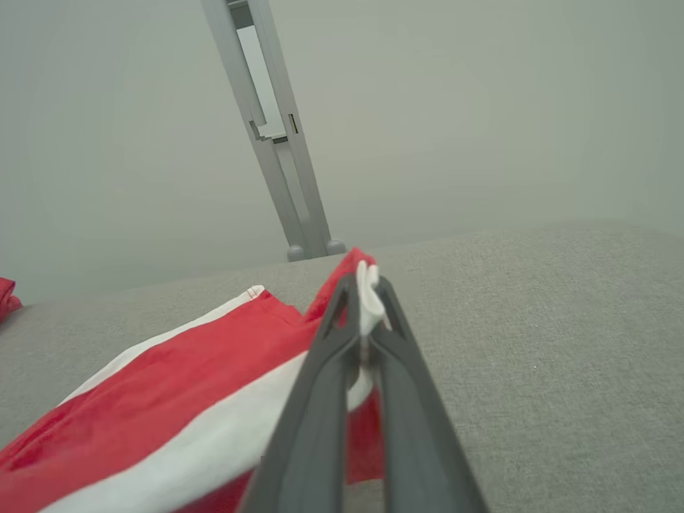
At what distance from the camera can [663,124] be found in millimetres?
606

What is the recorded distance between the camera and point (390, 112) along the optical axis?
0.612m

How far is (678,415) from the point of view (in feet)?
0.642

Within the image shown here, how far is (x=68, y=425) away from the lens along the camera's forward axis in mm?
250

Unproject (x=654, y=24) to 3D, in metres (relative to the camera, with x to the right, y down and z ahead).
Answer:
(0.505, -0.376, 0.527)

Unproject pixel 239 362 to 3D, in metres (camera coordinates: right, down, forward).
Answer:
(-0.078, 0.081, 0.272)

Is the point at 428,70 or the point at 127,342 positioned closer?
the point at 127,342

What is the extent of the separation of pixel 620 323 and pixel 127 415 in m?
0.369

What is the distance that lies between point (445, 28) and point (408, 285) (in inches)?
17.52

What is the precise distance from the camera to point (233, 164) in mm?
677

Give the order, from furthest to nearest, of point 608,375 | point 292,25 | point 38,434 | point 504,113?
point 504,113 → point 292,25 → point 38,434 → point 608,375

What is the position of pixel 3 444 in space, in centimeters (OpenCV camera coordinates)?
(-27.7, 15.5, 28.1)

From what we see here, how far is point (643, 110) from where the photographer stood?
0.595 m

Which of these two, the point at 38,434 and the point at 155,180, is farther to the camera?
the point at 155,180

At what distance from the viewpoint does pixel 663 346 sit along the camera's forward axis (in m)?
0.235

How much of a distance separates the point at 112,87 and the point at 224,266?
1.289 feet

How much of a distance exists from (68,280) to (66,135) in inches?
14.19

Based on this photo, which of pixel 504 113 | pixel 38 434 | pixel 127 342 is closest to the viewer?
pixel 38 434

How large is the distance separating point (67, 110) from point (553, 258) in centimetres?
81.4

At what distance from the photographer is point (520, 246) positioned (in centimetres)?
37.5

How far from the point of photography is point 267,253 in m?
0.779

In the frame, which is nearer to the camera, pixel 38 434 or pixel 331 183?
pixel 38 434

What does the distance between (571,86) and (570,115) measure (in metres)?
0.048
